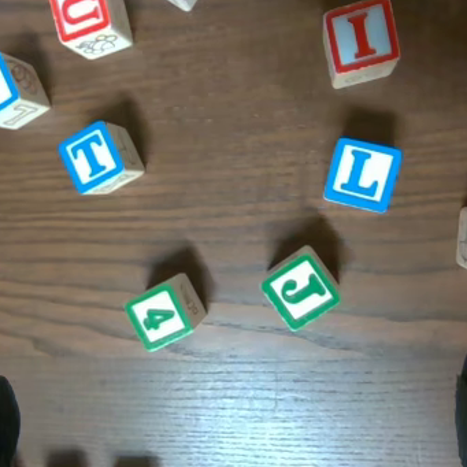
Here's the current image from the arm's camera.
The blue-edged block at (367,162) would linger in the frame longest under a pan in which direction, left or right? right
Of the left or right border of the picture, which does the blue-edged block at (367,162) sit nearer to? right
